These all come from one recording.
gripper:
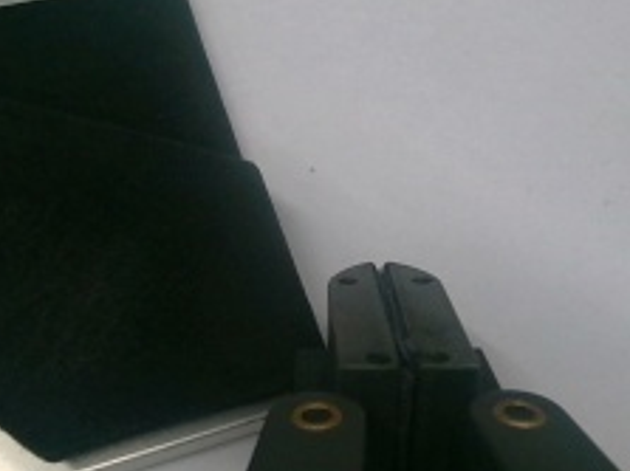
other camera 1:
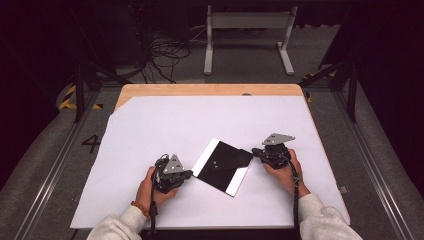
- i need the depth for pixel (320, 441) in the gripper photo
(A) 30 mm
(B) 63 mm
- B
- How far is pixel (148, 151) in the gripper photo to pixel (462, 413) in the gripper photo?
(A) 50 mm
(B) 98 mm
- B
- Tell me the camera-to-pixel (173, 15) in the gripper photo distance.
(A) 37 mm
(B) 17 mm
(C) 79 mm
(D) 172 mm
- D
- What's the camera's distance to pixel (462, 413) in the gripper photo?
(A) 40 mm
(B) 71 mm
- B
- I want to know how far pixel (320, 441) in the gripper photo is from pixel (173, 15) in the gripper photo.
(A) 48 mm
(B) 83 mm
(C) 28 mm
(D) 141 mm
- D
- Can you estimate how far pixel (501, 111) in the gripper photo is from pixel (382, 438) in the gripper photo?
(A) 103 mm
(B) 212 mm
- A
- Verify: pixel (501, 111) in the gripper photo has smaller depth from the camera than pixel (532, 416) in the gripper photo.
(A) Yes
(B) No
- B
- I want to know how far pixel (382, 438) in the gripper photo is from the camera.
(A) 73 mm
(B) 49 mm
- A
